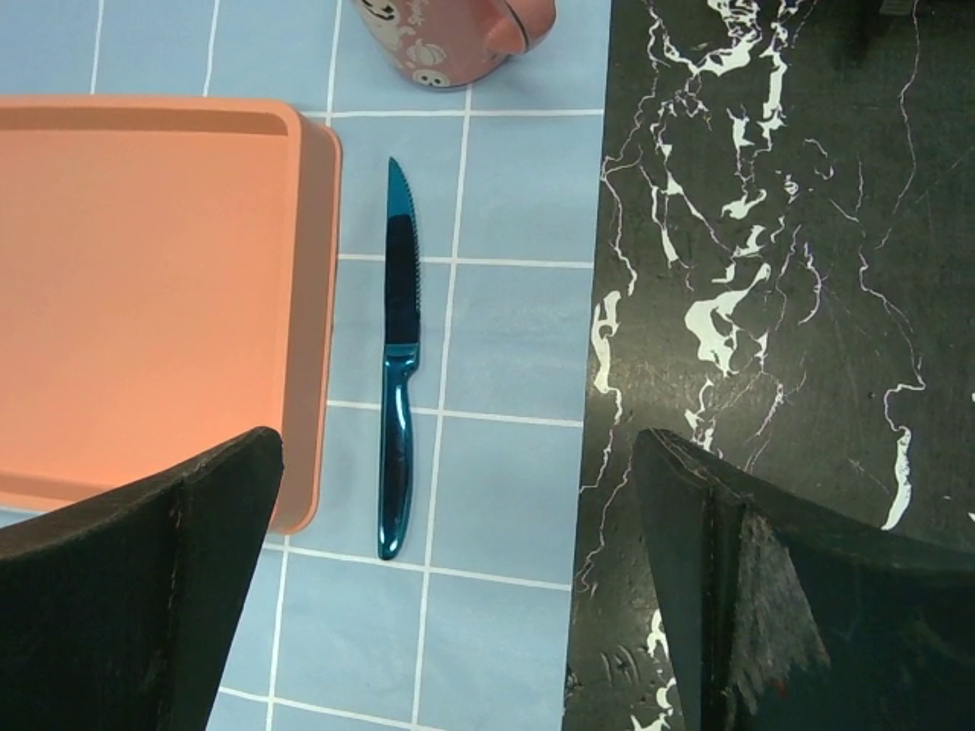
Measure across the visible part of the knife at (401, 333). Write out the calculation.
Physical size ≈ 20.3 cm
Opposite edges: (396, 556), (405, 180)
Size in the image = √((405 − 396)² + (556 − 180)²) = 376 px
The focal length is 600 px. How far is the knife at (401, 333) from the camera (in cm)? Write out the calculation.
Distance = focal length × physical size / size in the image = 600 × 20.3 / 376 = 32.4 cm
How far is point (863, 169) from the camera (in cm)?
28.8
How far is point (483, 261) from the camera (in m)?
0.320
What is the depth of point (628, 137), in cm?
31.0
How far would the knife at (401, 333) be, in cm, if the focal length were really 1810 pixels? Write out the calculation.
Distance = focal length × physical size / size in the image = 1810 × 20.3 / 376 = 97.7 cm
